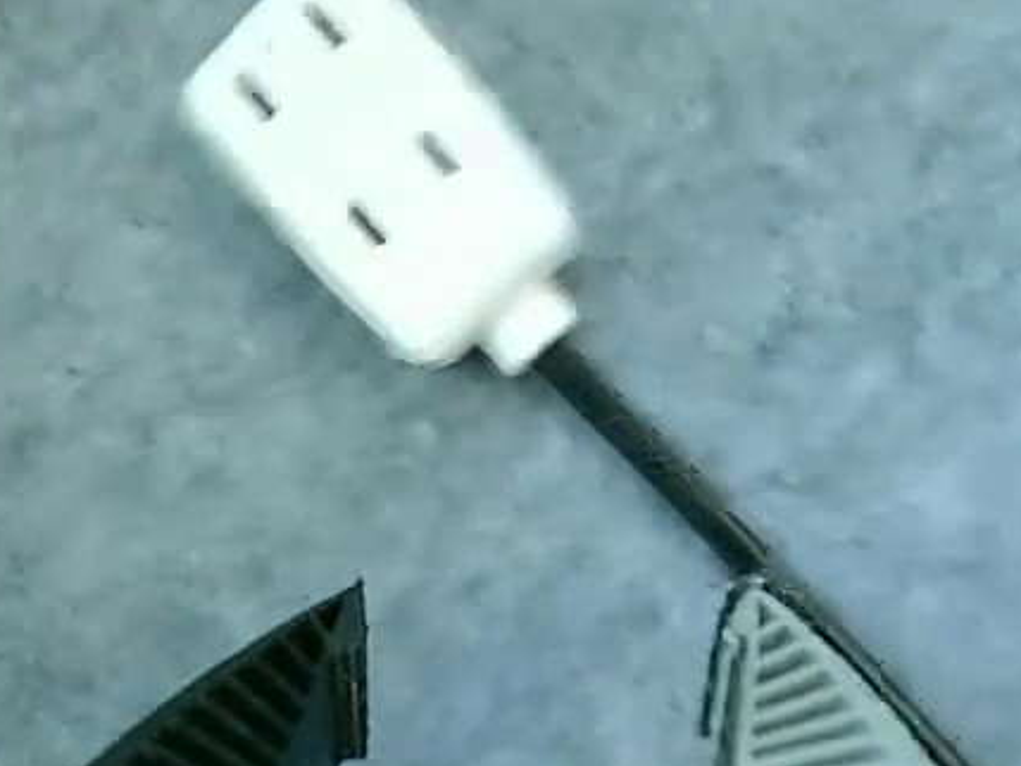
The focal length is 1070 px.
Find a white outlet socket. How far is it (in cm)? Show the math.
Pixel: (379, 151)
Endpoints: (253, 10), (543, 348)
Size in the image = sqrt((543 - 253)^2 + (348 - 10)^2) = 445 px
Real size ≈ 5.7 cm
Depth = focal length * real size / size in the image = 1070 * 5.7 / 445 = 13.7 cm
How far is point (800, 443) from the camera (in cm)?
14.0
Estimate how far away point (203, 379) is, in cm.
16.3
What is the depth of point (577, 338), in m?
0.147
